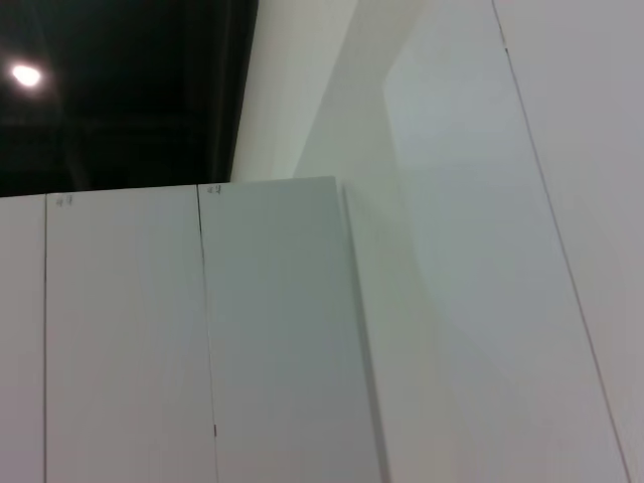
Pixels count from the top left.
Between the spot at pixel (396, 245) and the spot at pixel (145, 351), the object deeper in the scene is the spot at pixel (145, 351).
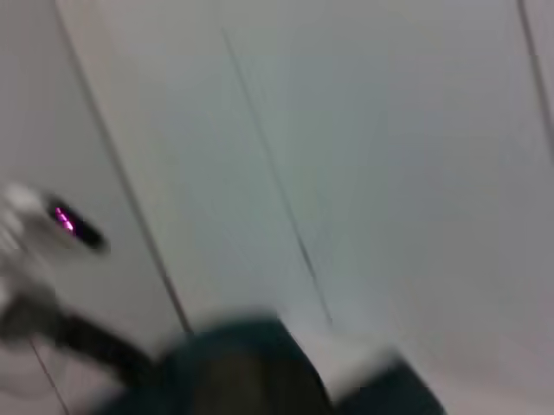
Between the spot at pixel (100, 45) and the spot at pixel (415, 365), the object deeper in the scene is the spot at pixel (100, 45).
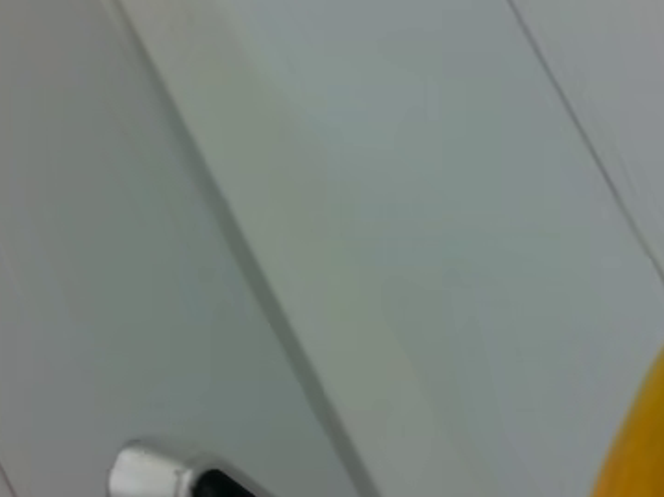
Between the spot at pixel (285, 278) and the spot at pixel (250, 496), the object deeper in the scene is the spot at pixel (285, 278).
